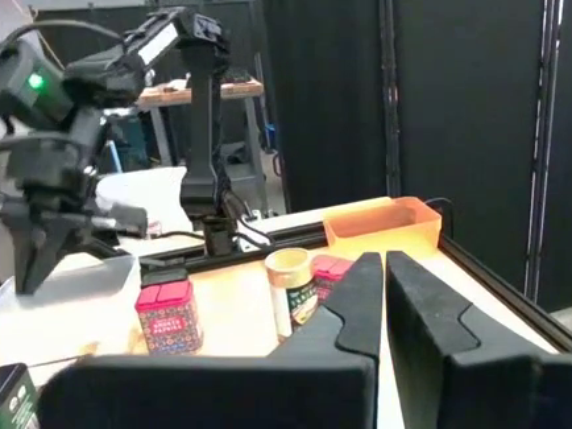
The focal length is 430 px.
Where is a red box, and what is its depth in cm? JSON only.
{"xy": [164, 305], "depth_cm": 50.5}
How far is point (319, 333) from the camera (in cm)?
6.5
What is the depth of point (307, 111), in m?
1.57
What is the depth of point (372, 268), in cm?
9.3
